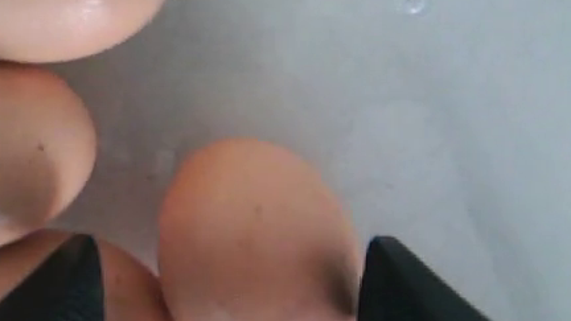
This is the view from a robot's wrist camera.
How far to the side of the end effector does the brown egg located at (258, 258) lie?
5 millimeters to the right
